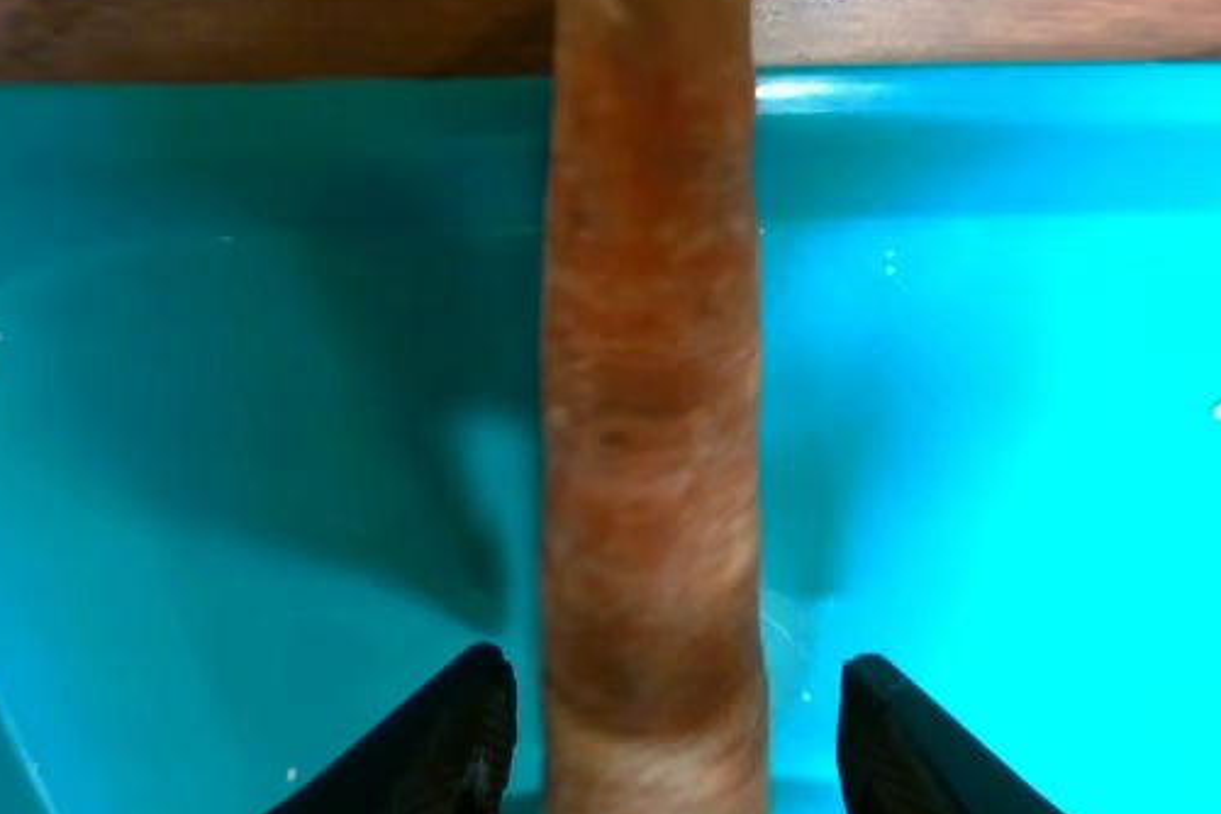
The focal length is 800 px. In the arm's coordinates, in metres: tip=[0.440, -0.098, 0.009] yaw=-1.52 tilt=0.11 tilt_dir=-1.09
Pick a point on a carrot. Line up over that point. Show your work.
Carrot: at (654, 656)
Spot straight below the gripper: (671, 684)
Error right in the image ≈ -0.002 m
Error up in the image ≈ 0.014 m
Image right, in the arm's axes = (cos(yaw), sin(yaw)) = (cos(-1.52), sin(-1.52)) = (0.051, -0.999)
Image up, in the arm's axes = (-sin(yaw), cos(yaw)) = (0.999, 0.051)
Move = error right × image right + error up × image up = -0.002 × (0.051, -0.999) + 0.014 × (0.999, 0.051) = (0.014, 0.003) m
Goal = tip + move = (0.440, -0.098) + (0.014, 0.003) = (0.454, -0.095) m
Length of the move = √(0.014² + 0.003²) = 0.014 m
Lined up before the move (within 0.02 m)? 0.014 < 0.02, so yes
